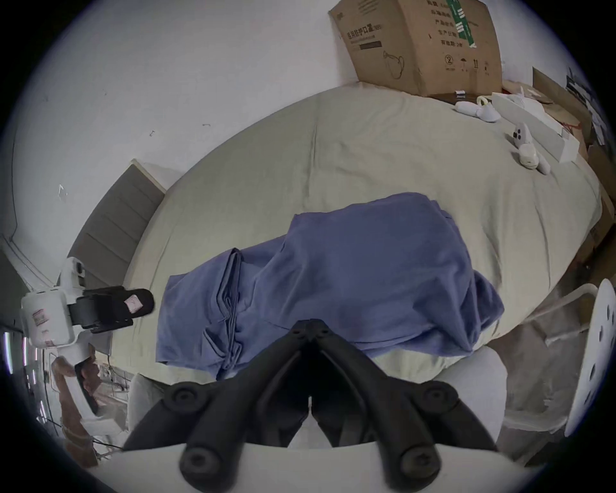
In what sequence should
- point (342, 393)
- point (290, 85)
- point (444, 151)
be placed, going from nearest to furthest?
1. point (342, 393)
2. point (444, 151)
3. point (290, 85)

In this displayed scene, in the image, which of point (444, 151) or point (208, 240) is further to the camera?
point (208, 240)

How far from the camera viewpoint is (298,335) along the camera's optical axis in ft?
0.28

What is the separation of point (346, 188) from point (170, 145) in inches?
49.36

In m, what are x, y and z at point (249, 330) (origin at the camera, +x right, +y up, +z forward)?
(-0.066, -0.095, 0.186)

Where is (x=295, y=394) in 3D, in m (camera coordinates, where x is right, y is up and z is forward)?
(-0.006, -0.071, 0.069)

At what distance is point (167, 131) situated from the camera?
0.76 m

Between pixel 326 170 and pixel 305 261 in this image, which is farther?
pixel 326 170

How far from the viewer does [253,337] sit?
0.18 m

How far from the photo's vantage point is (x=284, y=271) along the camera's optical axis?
0.665ft

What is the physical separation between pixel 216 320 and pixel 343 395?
7.36 inches

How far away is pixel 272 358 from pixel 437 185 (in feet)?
0.89

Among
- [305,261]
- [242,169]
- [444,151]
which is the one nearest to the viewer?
[305,261]

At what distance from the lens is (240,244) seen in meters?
0.29

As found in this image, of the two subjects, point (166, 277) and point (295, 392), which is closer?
point (295, 392)

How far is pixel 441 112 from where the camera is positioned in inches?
11.69

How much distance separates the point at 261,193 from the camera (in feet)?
1.15

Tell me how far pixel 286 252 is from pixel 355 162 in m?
0.20

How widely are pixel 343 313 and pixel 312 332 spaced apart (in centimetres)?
6.7

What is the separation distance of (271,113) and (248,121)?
0.486ft

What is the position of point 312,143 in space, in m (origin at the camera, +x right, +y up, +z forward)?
(0.010, 0.250, 0.395)

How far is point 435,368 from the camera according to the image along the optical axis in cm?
10.9

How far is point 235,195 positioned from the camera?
0.40m
